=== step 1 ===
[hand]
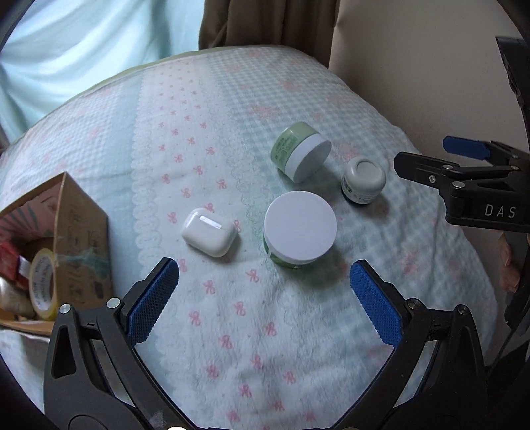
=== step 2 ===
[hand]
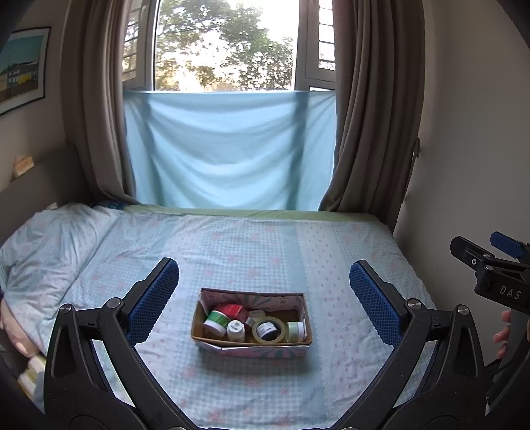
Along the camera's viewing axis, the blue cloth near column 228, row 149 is 114 centimetres out.
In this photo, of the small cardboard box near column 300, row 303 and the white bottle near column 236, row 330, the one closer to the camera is the white bottle.
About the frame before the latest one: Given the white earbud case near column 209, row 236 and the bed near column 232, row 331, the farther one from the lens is the white earbud case.
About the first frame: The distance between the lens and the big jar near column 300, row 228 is 18 centimetres.
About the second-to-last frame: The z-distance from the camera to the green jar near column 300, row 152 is 22 centimetres.
